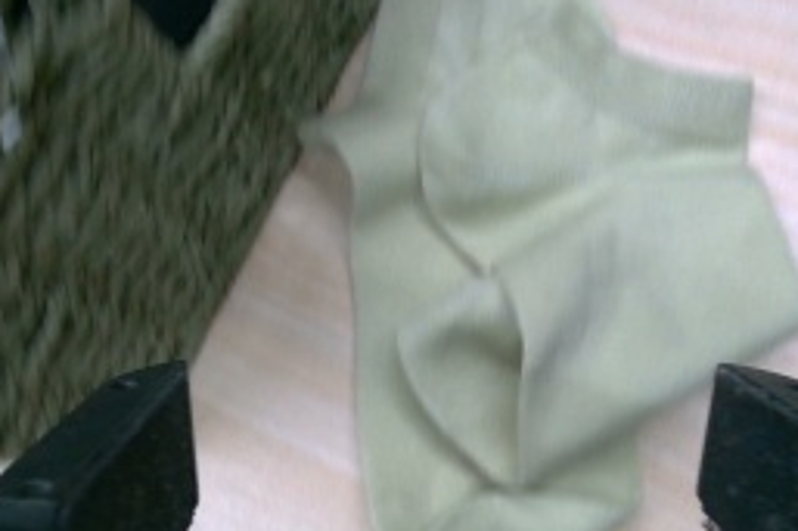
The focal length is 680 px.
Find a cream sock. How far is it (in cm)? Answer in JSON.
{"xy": [572, 259], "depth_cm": 19.2}
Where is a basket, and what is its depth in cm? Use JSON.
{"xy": [13, 268], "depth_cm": 11.9}
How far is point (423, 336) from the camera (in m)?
0.195
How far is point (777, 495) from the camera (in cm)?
8.0
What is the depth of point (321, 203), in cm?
20.4
